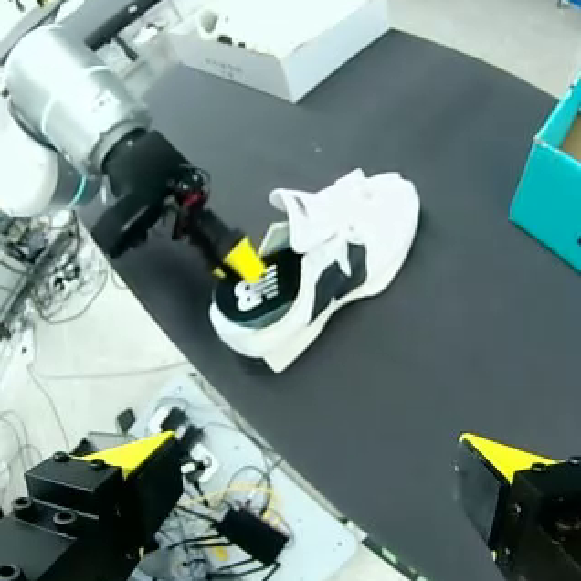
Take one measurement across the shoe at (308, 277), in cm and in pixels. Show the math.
Real size ≈ 25.0 cm
Edge pixels: (261, 361), (367, 175)
Size in the image = √((367 − 261)² + (361 − 175)²) = 214 px
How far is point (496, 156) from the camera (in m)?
0.50
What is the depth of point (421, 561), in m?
0.35
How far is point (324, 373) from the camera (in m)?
0.45
